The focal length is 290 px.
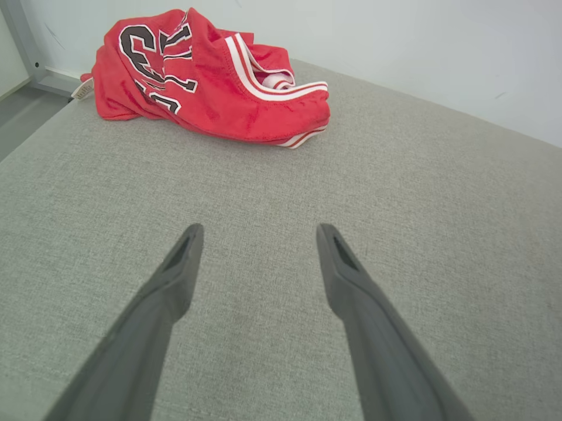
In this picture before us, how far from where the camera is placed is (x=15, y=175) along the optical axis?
218 mm

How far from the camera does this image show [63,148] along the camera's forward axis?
23.9 centimetres

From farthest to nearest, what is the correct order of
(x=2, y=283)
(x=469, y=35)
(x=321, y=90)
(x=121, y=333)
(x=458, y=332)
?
(x=469, y=35)
(x=321, y=90)
(x=458, y=332)
(x=2, y=283)
(x=121, y=333)

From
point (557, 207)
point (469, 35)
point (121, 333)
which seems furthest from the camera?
point (469, 35)

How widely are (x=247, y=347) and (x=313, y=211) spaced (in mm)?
117

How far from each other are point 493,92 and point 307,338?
2.086 ft

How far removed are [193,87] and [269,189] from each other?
4.48 inches

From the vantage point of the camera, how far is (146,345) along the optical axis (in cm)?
6.3

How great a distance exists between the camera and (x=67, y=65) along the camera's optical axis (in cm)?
67.2

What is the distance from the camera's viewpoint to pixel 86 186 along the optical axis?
219mm

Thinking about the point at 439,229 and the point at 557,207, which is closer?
the point at 439,229

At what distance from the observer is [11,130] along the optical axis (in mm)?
668

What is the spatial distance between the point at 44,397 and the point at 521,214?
1.408ft

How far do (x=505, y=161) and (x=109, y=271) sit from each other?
44.4 cm

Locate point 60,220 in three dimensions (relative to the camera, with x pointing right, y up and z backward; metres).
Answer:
(-0.169, -0.008, -0.201)

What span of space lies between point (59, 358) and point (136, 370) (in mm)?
161

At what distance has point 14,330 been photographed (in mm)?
165

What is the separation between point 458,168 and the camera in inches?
12.82

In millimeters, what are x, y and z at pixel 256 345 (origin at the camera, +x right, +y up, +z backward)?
(-17, -90, -191)

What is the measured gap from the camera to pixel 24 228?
194 mm

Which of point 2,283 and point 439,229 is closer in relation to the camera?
point 2,283

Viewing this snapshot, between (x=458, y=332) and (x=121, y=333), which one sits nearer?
(x=121, y=333)

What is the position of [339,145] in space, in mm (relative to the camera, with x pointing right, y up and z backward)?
(60, 68, -301)
